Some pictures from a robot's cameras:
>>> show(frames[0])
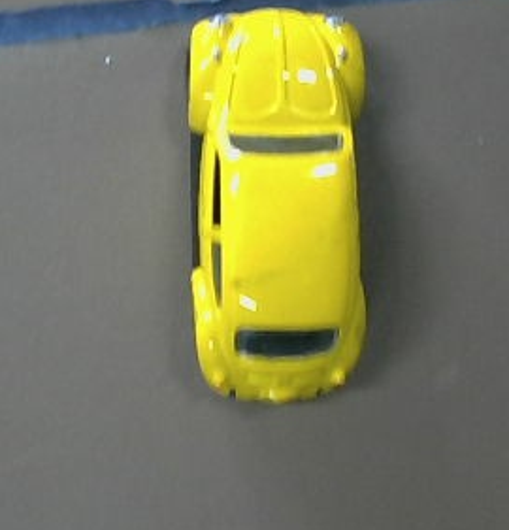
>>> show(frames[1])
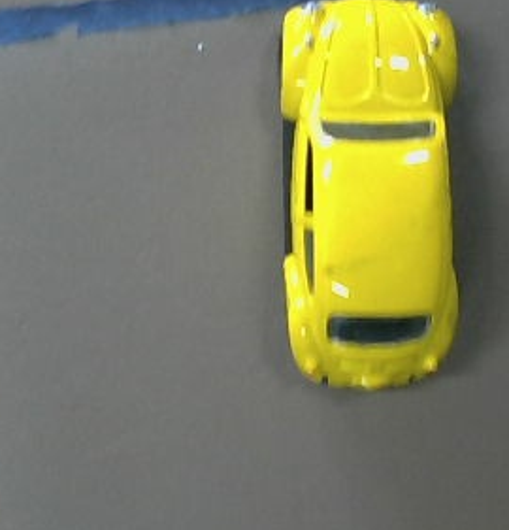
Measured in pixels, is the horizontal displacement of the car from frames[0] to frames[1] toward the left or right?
right
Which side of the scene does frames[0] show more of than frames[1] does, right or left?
right
